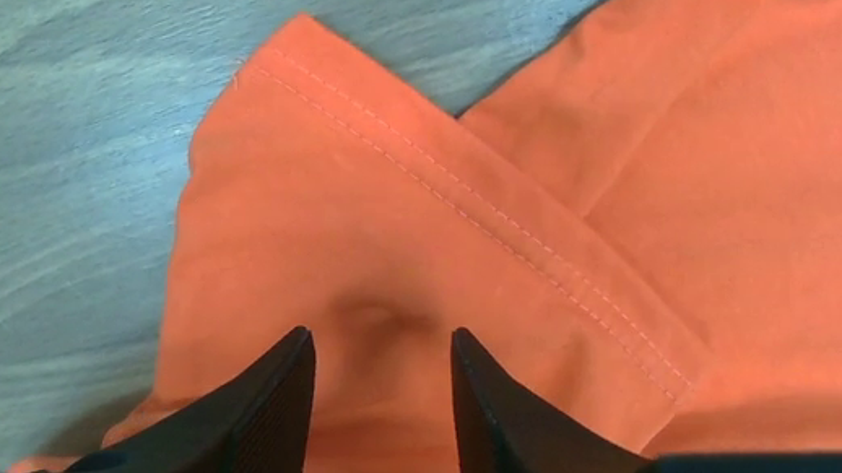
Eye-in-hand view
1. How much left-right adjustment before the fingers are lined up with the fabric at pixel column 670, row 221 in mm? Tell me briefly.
80 mm right.
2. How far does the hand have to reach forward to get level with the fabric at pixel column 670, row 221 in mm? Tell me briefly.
39 mm more.
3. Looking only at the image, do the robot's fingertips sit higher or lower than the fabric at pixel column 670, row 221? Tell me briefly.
The robot's fingertips are lower in the image.
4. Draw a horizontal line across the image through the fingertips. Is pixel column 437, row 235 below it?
No.
